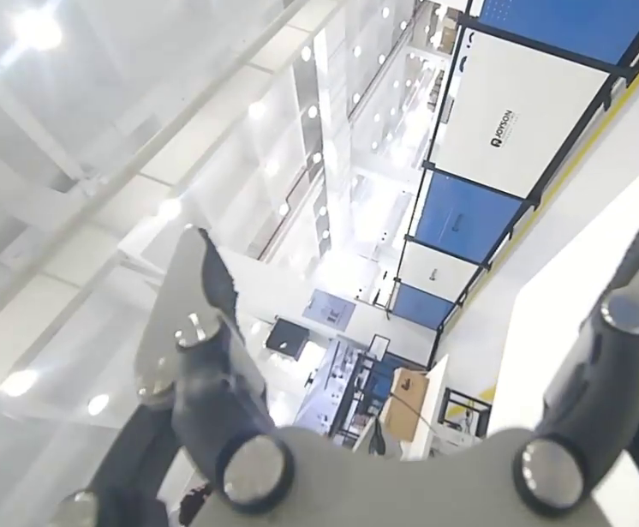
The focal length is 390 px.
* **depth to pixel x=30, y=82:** 3.01 metres
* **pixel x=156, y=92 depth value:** 3.62 metres
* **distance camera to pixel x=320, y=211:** 5.85 metres
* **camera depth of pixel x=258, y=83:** 3.80 metres
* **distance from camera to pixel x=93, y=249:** 3.60 metres
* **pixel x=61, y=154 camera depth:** 3.39 metres
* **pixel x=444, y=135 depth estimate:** 2.74 metres
